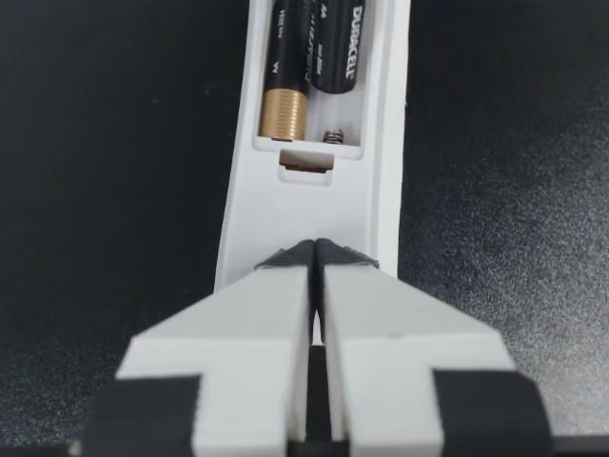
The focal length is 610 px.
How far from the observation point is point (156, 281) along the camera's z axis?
0.19m

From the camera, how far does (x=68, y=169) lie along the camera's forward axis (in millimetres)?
192

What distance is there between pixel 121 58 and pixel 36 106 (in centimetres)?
3.1

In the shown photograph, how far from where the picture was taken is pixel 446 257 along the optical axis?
0.19m

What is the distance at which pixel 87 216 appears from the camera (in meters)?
0.19

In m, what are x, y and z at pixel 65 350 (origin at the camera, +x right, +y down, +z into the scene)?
(-0.078, 0.038, 0.184)

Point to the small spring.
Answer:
(330, 136)

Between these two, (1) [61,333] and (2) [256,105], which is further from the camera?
(1) [61,333]

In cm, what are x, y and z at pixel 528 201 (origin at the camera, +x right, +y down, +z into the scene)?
(6.5, -0.8, 19.2)

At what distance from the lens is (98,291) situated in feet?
0.61

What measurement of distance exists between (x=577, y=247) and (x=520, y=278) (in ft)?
0.07

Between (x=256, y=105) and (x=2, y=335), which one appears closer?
(x=256, y=105)

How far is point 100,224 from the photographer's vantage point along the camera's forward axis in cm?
19.0

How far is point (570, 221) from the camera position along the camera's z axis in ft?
0.63

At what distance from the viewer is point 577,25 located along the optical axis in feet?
0.66

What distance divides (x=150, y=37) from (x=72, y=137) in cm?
4.1

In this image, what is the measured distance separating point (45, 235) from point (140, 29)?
0.241ft
